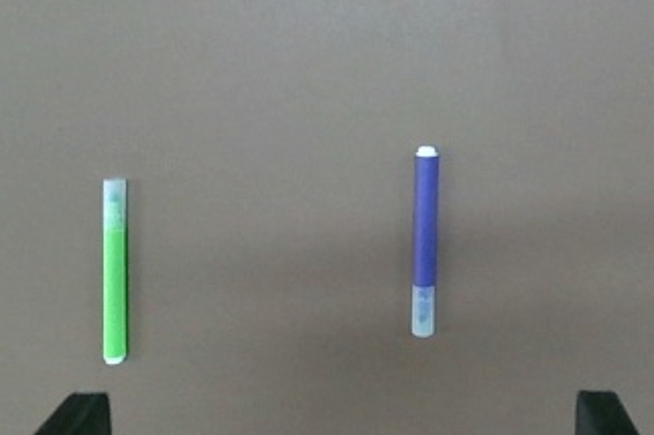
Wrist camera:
Operator: Find the depth of the purple pen at (425, 159).
Robot: 54.3 cm
Operator: Is the purple pen at (425, 159) leftward or rightward of the gripper?
Robot: right
Operator: The green pen at (114, 185) is to the right of the end effector, true?
Robot: nope
Operator: What's the camera depth reading for the green pen at (114, 185)?
Robot: 55.5 cm
